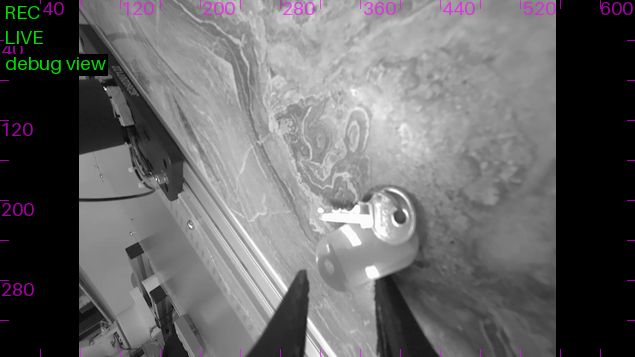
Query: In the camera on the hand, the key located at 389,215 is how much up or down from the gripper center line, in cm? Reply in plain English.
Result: In the eye-in-hand camera, the up/down gap between the gripper's aim and the key located at 389,215 is 3.6 cm up.
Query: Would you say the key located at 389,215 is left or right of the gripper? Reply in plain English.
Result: Compared with the jaws, the key located at 389,215 is off to the right.
